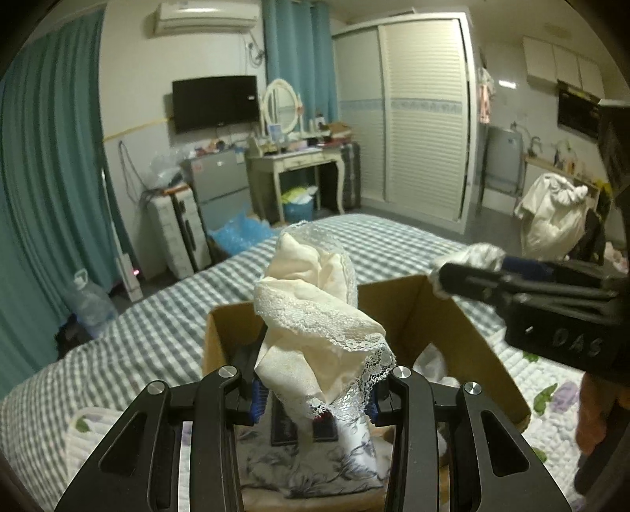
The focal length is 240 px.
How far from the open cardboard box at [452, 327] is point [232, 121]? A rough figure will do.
Just about 7 ft.

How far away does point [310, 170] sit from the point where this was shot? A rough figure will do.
7 ft.

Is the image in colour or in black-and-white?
Colour

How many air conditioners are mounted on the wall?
One

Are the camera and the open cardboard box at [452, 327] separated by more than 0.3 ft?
yes

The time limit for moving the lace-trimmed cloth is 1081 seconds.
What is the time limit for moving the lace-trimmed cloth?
1081 seconds

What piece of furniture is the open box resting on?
Bed

